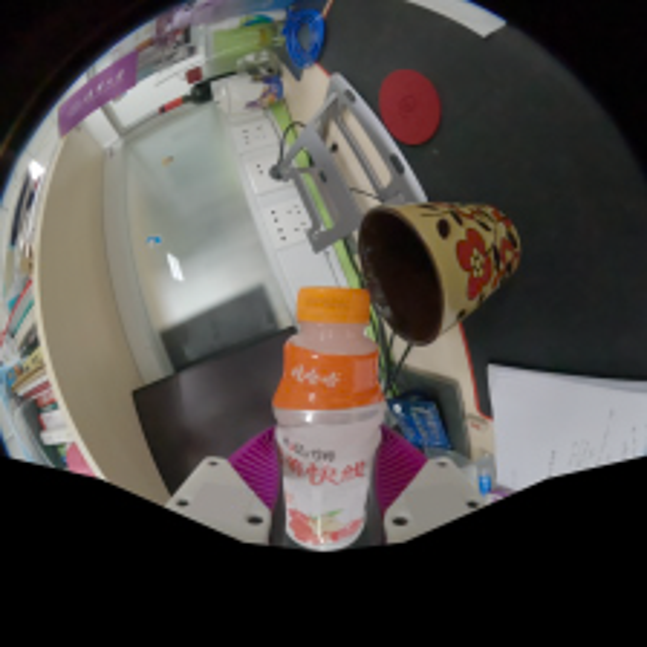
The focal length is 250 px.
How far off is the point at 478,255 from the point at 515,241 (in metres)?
0.06

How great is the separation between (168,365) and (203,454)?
187 millimetres

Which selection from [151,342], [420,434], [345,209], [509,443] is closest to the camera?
[509,443]

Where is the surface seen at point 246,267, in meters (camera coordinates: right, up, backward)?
(-0.146, 0.102, -0.447)

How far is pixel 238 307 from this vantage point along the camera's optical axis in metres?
0.45

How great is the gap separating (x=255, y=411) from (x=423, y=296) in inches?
11.60

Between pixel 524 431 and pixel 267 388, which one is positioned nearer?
pixel 524 431

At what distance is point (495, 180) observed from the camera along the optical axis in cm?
13.5

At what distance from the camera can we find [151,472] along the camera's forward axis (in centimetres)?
27.9

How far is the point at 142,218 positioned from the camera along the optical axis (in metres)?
0.39

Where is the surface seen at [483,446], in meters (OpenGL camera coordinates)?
(0.219, -0.172, -0.264)

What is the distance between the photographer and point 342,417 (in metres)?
0.10

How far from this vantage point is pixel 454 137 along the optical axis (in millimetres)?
144

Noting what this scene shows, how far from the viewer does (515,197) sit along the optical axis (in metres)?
0.12

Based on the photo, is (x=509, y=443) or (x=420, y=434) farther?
(x=420, y=434)

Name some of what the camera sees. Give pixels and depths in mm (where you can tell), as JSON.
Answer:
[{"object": "small bottle", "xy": [324, 434], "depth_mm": 97}, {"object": "red disc", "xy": [414, 108]}, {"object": "patterned mug", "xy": [440, 270], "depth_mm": 109}]

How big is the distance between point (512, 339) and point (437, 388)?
0.17m

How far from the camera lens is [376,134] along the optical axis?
0.22m
